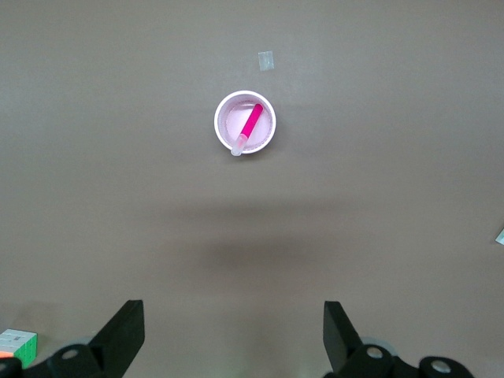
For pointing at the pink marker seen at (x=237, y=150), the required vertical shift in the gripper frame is up.
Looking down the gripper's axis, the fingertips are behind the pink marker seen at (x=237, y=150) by 29.7 centimetres.
